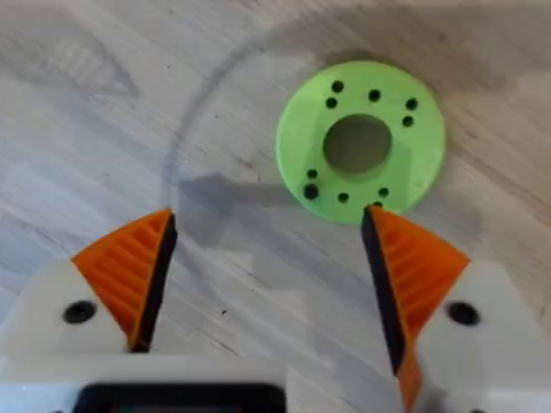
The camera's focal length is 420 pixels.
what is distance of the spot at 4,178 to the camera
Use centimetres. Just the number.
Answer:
27.6
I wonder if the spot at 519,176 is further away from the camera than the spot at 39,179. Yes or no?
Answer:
No.
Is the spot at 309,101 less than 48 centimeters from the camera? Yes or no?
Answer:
Yes.
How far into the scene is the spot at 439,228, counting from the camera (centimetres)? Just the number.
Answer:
25.3
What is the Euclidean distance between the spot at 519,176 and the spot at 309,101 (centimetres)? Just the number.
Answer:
12.5
